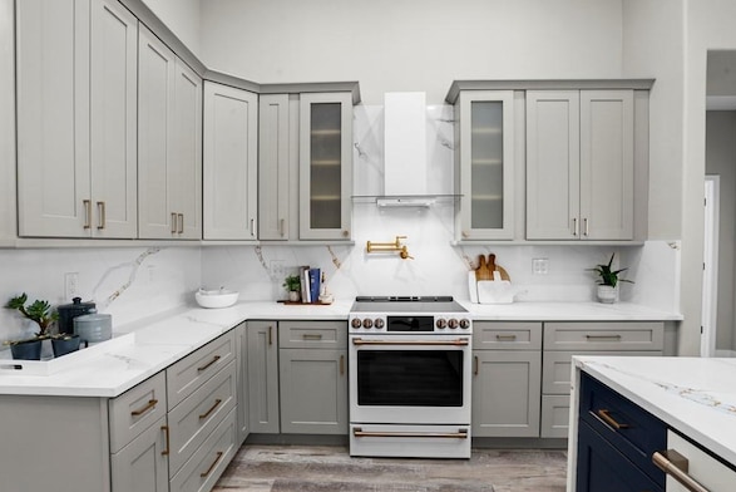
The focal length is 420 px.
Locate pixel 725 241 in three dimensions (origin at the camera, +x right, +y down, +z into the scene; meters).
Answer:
(3.99, -0.05, 4.73)

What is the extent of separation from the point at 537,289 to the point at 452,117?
1525 mm

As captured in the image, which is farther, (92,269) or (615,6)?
(615,6)

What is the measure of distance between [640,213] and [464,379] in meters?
1.74

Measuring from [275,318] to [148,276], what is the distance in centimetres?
86

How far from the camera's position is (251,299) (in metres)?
3.38

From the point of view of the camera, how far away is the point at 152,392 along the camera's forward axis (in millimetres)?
1616

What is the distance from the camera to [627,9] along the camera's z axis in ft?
10.7

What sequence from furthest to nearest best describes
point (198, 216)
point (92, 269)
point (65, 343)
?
point (198, 216) → point (92, 269) → point (65, 343)

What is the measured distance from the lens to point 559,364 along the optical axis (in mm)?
2725

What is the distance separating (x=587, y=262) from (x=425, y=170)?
152 centimetres

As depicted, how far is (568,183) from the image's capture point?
9.86 ft

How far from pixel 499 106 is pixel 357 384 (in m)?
2.18

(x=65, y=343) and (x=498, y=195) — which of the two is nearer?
(x=65, y=343)

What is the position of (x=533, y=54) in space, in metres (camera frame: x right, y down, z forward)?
(1.33, -1.54, 3.38)

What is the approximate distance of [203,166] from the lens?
2716 millimetres

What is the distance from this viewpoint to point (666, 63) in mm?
2821

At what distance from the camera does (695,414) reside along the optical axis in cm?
106

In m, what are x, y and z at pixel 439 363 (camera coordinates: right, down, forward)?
(0.46, 0.75, 2.66)

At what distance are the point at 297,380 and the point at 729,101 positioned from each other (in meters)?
5.19

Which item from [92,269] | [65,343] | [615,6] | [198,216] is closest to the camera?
[65,343]

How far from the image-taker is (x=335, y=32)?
3.37 m
